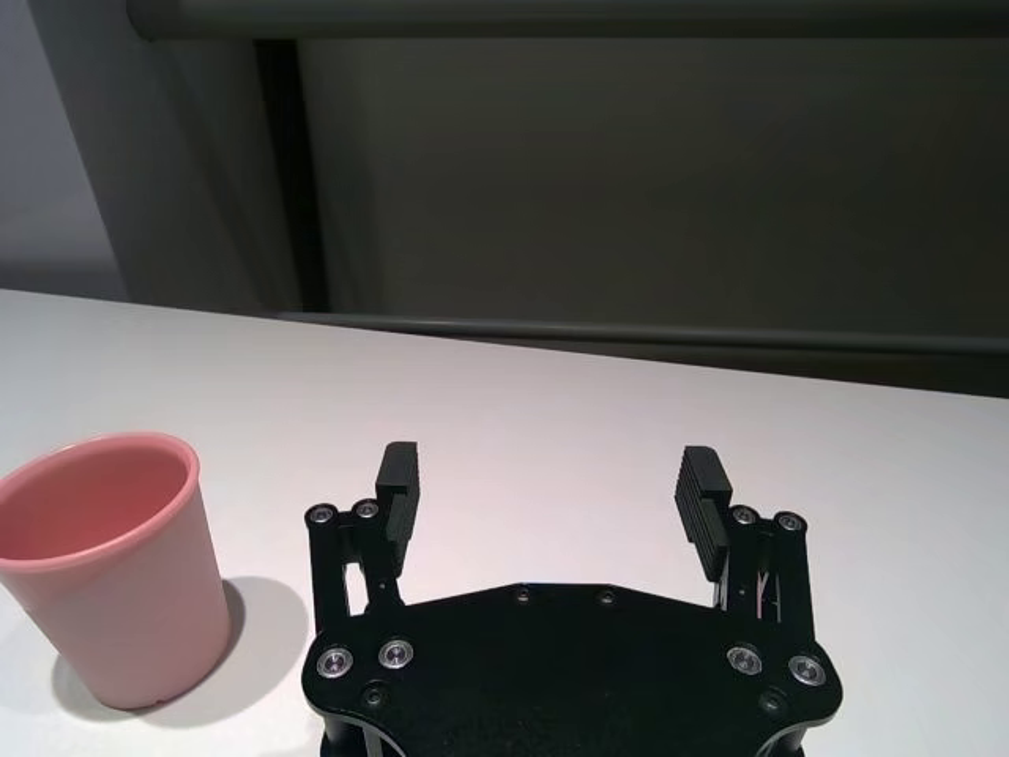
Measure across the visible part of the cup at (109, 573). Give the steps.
Real size ~ 10.0 cm
Edges: (82, 442), (138, 708)
Size in pixels = sqrt((138 - 82)**2 + (708 - 442)**2) = 272 px
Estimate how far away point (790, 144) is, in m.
0.808
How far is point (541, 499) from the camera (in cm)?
32.9
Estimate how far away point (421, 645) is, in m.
0.105
